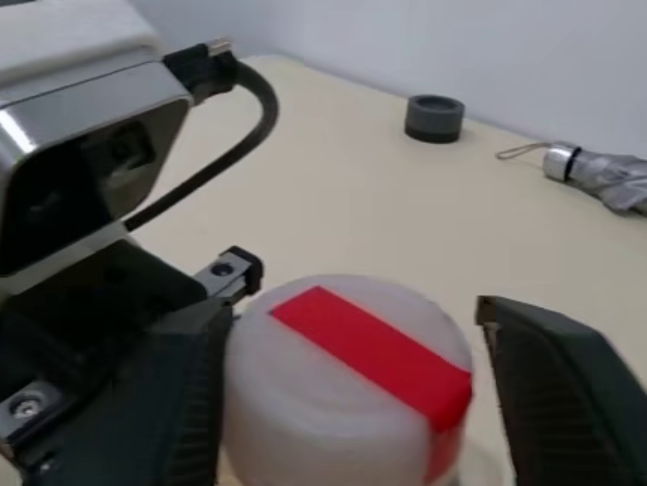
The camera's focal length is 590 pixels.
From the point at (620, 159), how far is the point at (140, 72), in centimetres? 51.1 cm.
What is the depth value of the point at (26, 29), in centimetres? 10.1 cm.
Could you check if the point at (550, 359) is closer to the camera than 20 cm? Yes.
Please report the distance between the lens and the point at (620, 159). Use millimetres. 527 mm.
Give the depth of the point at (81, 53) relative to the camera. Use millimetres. 103 mm.
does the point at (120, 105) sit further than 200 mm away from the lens No.
